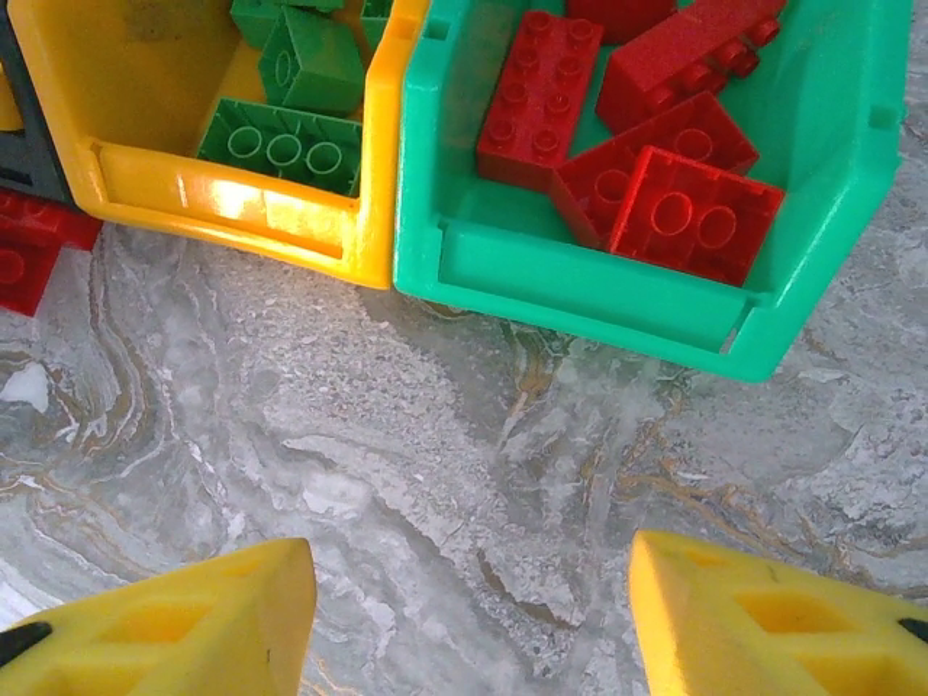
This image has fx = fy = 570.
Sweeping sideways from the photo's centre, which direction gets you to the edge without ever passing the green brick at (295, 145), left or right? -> right
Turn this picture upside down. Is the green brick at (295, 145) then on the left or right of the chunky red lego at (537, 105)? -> right
